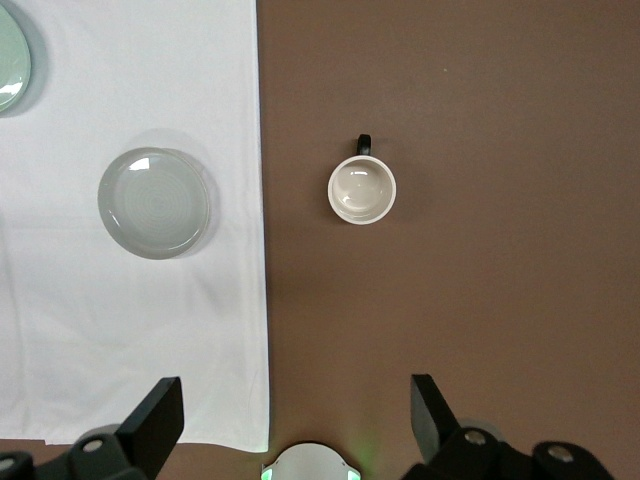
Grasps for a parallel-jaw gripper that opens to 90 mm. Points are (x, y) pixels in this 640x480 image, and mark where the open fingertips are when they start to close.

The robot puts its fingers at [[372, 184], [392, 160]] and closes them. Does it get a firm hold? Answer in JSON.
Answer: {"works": true}

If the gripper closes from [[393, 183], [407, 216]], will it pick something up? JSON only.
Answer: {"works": false, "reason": "finger_hits_object"}

